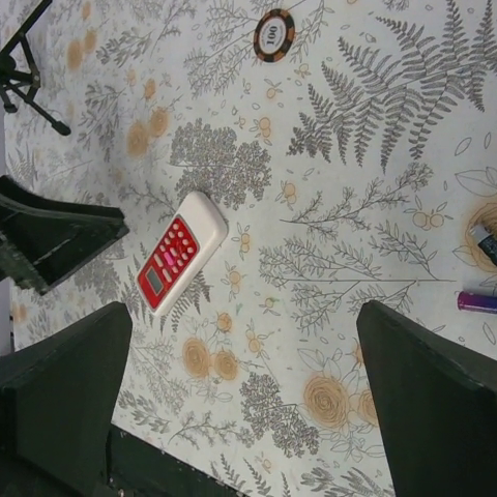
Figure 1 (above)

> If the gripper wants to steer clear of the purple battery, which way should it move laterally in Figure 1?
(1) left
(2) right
(1) left
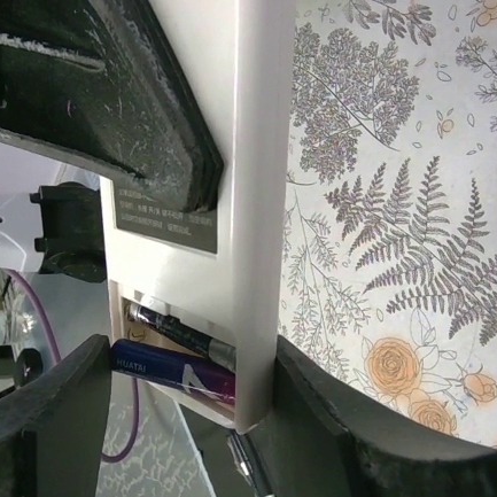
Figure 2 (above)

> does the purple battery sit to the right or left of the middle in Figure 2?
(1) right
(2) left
(2) left
